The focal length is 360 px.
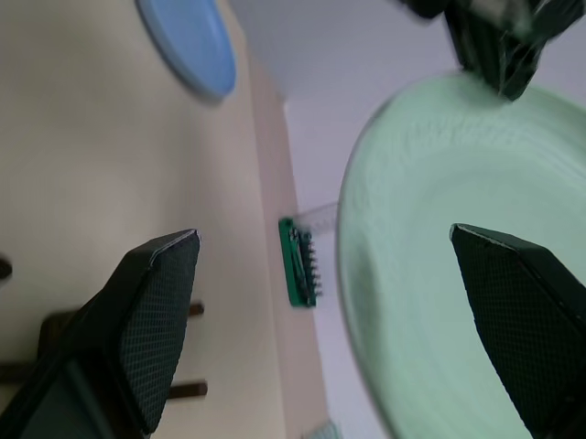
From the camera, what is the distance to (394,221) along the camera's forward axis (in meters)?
0.147

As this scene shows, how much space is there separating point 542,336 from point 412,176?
10.6 centimetres

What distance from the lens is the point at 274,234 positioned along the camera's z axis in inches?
22.65

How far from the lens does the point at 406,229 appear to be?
15.1 cm

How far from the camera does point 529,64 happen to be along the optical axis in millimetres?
162

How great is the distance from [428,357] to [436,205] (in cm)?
7.1

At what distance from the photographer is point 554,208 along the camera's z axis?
177 millimetres

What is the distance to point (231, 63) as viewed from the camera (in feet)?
1.695

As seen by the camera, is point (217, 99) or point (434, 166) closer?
point (434, 166)

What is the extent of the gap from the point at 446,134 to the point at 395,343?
111 millimetres

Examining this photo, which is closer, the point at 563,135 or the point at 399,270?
the point at 399,270

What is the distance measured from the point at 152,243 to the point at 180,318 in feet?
0.062

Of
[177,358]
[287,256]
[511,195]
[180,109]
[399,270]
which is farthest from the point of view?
[287,256]

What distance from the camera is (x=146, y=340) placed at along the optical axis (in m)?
0.066

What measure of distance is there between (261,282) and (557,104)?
1.214 ft

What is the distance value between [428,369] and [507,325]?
0.191 ft

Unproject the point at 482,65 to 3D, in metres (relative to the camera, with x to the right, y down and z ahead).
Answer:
(0.094, -0.074, 0.173)

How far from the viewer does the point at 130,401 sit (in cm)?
6.1

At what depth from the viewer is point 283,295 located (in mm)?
545

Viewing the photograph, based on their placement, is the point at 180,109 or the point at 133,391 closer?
the point at 133,391

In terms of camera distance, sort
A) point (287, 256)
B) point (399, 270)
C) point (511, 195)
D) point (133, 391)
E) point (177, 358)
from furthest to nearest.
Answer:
1. point (287, 256)
2. point (511, 195)
3. point (399, 270)
4. point (177, 358)
5. point (133, 391)

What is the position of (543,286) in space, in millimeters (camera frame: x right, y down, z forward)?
(48, 13, 67)

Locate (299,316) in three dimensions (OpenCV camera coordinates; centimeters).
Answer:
(1.9, 15.9, 58.5)
